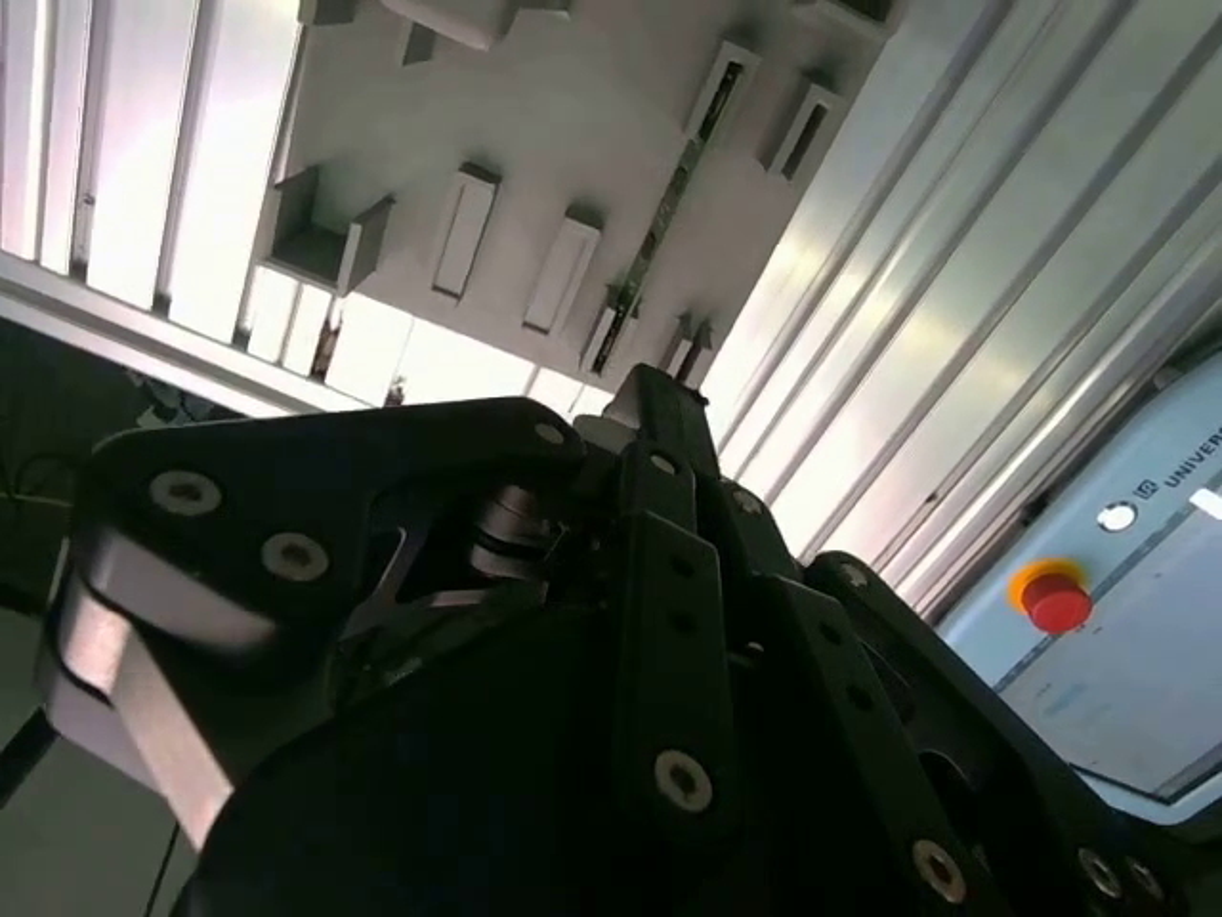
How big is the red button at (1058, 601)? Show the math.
True size ≈ 2.7 cm
Edge pixels: (1035, 625), (1075, 584)
Size in pixels = √((1075 − 1035)² + (625 − 584)²) = 57 px
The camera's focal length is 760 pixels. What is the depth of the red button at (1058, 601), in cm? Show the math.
Distance = focal length × true size / size in pixels = 760 × 2.7 / 57 = 36.0 cm
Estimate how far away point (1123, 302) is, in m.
0.340
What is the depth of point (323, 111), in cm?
30.8
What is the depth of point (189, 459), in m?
0.079
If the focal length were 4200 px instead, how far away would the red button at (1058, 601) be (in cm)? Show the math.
Distance = focal length × true size / size in pixels = 4200 × 2.7 / 57 = 198.9 cm
